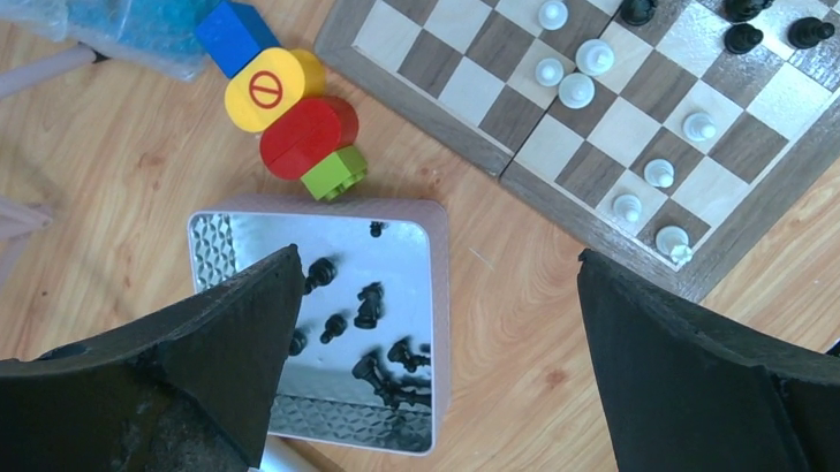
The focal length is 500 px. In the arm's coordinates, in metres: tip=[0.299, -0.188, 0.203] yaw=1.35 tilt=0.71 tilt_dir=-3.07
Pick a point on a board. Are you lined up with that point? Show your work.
Board: pixel (433, 39)
Where the gripper would land if it went straight down: (504, 174)
Error right in the image ≈ -0.045 m
Error up in the image ≈ 0.079 m
Image right, in the arm's axes = (cos(yaw), sin(yaw)) = (cos(1.35), sin(1.35)) = (0.219, 0.976)
Image up, in the arm's axes = (-sin(yaw), cos(yaw)) = (-0.976, 0.219)
Move = error right * image right + error up * image up = -0.045 * (0.219, 0.976) + 0.079 * (-0.976, 0.219) = (-0.087, -0.027) m
New position = tip + move = (0.299, -0.188) + (-0.087, -0.027) = (0.212, -0.215) m
Distance to move = sqrt((-0.087)^2 + (-0.027)^2) = 0.091 m
Lined up (within 0.02 m)? 0.091 >= 0.02, so no
